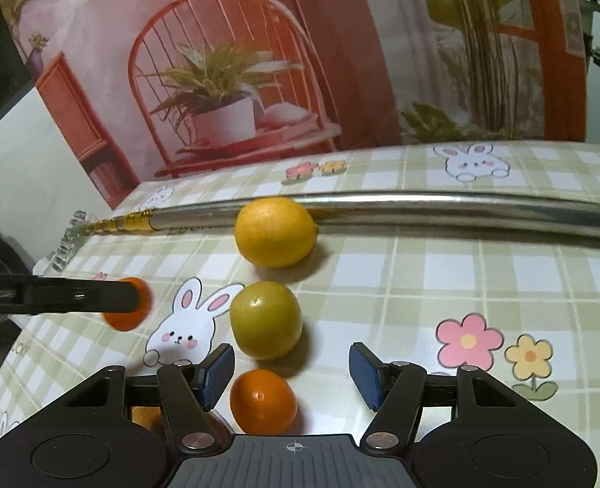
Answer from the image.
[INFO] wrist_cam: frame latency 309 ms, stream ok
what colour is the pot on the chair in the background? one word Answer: White
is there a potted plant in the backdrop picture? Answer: Yes, on the chair.
I need to know: is the steel pole near (451, 211) nearer the camera than the greenish-yellow fruit near (265, 320) is? Answer: nope
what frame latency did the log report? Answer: 309 ms
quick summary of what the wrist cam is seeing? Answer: A black gripper faces several round fruits and a shiny metal pole on a checked cloth printed with bunnies and flowers, with a picture of a chair and plants behind.
